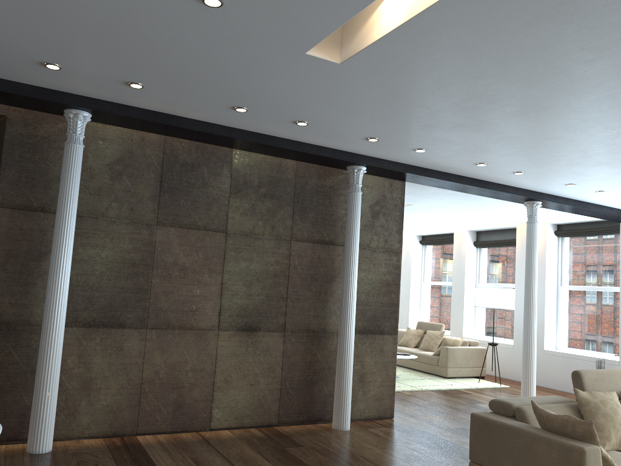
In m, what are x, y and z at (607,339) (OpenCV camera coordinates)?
(5.03, 1.80, 9.09)

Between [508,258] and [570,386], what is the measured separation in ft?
9.48

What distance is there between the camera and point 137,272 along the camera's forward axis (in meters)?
5.16

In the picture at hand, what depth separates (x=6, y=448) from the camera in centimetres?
447

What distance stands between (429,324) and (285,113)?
25.9ft

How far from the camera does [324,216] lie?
20.3 ft

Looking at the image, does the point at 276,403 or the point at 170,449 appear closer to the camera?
the point at 170,449

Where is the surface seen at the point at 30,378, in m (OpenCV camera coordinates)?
(-2.43, 1.27, 4.68)

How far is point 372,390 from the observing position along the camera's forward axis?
6.35 m

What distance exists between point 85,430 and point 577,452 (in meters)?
4.02

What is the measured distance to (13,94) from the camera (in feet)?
14.4

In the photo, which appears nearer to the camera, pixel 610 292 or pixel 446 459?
pixel 446 459

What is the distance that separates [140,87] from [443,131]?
2662 mm

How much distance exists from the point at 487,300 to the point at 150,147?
261 inches

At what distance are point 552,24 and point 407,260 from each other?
35.5 feet

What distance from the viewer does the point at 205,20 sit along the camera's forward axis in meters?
3.14

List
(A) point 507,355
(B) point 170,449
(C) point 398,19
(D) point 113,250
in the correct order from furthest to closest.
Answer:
(A) point 507,355, (D) point 113,250, (B) point 170,449, (C) point 398,19

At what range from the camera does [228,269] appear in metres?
5.59

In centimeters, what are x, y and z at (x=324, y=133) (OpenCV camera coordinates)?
(14, -97, 523)

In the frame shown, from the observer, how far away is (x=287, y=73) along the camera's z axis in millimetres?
3827

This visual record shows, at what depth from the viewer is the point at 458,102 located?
418 cm

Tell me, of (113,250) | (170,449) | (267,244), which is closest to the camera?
(170,449)

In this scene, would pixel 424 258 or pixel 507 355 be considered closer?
pixel 507 355
